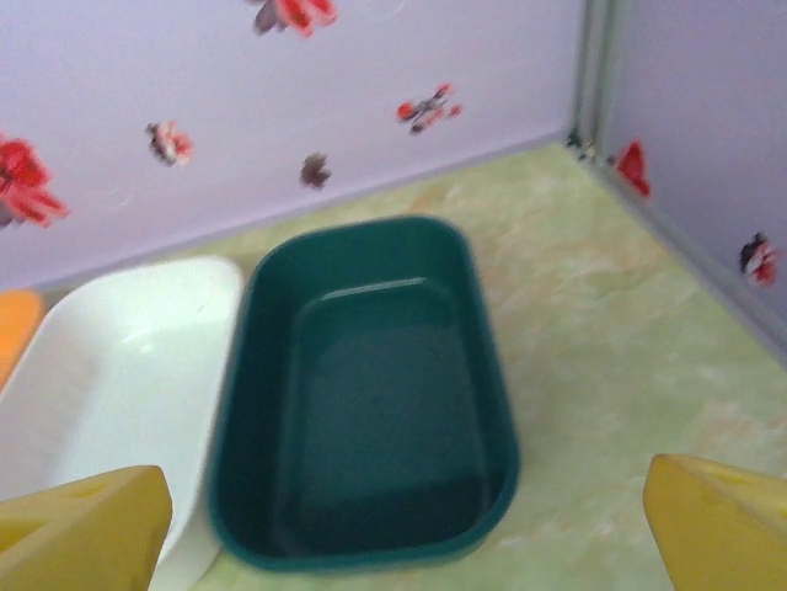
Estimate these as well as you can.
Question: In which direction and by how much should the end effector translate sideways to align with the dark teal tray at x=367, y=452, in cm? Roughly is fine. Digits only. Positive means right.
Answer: -2

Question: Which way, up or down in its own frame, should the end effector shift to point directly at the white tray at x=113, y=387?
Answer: down

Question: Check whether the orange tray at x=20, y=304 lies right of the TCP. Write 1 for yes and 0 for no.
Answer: 0

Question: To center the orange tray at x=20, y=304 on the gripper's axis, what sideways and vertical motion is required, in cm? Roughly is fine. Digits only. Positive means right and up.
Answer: (-32, -10)

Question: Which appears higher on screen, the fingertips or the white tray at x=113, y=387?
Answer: the white tray at x=113, y=387

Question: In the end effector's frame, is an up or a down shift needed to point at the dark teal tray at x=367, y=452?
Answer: down

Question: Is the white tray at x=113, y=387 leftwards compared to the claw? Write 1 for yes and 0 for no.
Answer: 1

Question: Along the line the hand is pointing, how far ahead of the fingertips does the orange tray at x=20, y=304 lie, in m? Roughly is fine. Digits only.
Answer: 0.29

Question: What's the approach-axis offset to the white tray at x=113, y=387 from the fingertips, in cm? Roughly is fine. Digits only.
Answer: 25

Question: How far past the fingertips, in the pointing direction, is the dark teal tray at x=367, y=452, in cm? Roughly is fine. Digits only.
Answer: 17

